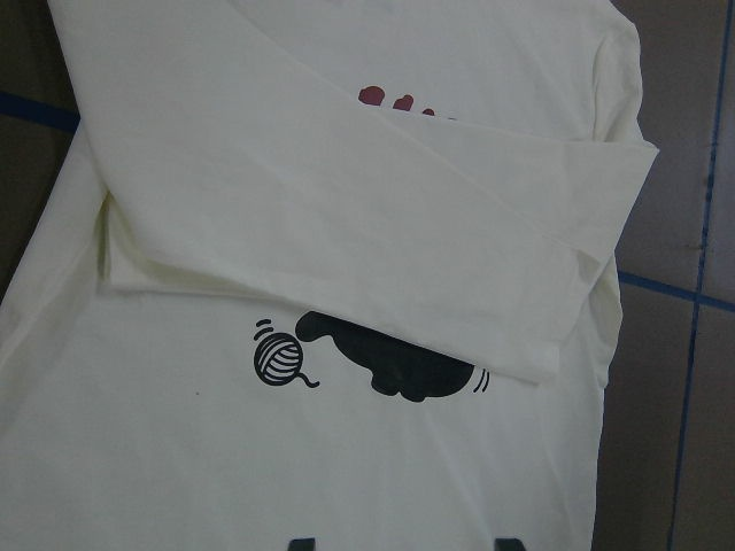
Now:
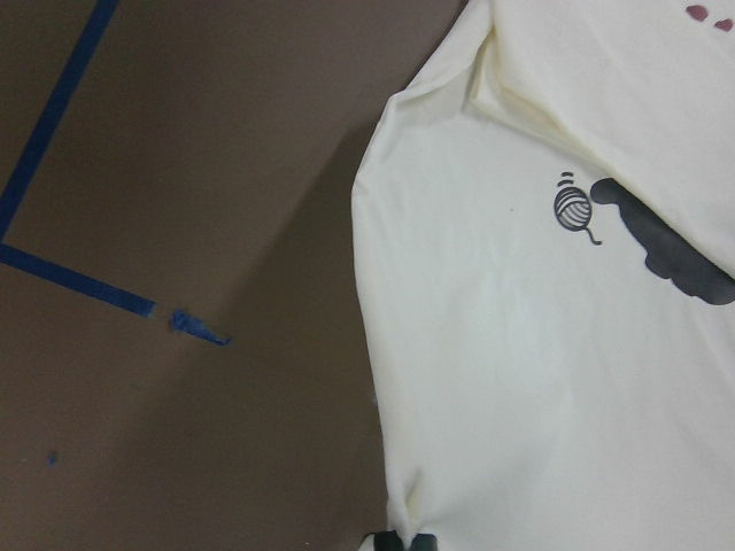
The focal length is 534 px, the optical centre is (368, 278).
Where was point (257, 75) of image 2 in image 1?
out of view
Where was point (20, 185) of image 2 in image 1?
out of view
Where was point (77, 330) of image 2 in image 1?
out of view
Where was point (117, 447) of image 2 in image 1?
out of view
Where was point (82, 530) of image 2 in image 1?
out of view
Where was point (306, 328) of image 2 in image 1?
out of view
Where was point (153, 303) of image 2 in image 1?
out of view
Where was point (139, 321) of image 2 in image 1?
out of view
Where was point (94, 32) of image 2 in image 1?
out of view
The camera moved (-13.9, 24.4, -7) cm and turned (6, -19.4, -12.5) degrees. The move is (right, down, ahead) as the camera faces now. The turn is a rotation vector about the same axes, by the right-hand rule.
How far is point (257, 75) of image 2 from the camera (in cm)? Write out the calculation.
Match in image 1: out of view, so can't triangulate
Depth by eye ≈ 32.5 cm
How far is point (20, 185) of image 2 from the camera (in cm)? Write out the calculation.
Match in image 1: out of view, so can't triangulate
Depth by eye ≈ 29.4 cm
